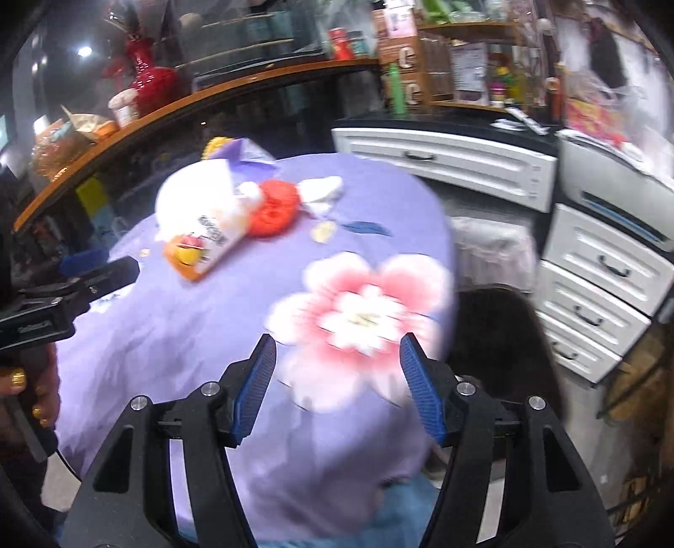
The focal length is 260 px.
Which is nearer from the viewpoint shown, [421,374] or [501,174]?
[421,374]

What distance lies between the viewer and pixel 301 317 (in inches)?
8.49

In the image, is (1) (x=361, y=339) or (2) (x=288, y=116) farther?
(2) (x=288, y=116)

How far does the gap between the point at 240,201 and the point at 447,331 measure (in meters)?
0.264

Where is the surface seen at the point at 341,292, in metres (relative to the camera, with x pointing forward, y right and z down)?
(0.229, 0.003, 0.018)

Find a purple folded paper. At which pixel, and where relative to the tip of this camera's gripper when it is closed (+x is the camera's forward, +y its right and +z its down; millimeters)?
(249, 158), offset (240, -142, -218)

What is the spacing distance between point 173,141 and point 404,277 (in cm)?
199.7

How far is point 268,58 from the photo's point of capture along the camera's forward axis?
0.714 m

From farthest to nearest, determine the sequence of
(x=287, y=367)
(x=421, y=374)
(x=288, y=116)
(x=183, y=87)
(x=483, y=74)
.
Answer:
(x=288, y=116) > (x=183, y=87) > (x=483, y=74) > (x=287, y=367) > (x=421, y=374)

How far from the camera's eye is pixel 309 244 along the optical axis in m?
0.299

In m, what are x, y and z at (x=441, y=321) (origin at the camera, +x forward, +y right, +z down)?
(0.186, 0.080, 0.038)

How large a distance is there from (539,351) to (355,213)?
14.17 inches

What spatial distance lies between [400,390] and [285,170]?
1.722ft

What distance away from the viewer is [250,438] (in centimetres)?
13.8

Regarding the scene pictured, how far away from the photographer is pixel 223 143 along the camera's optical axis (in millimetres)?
342

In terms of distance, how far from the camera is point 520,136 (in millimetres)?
446

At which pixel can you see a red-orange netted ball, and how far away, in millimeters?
(274,209), 315 millimeters

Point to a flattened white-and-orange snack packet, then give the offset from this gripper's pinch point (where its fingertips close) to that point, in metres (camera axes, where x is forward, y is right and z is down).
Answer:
(202,249), offset (0.137, -0.154, -0.062)

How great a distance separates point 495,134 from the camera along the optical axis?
19.51 inches

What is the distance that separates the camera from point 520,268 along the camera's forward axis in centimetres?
59.2
